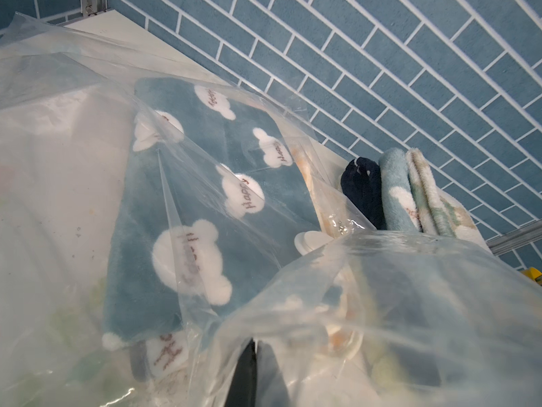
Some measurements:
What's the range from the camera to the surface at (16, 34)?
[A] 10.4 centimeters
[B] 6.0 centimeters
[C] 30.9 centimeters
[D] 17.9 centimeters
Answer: C
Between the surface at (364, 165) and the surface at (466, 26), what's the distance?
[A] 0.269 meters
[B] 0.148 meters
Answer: A
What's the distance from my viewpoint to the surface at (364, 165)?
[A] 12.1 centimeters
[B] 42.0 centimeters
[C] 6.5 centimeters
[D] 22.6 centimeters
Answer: B
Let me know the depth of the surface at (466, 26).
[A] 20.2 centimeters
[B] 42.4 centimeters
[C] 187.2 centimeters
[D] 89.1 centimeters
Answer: B
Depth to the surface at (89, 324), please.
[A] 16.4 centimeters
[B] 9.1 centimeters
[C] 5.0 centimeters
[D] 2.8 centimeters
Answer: A
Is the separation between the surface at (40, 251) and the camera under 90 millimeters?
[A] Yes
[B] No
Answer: B
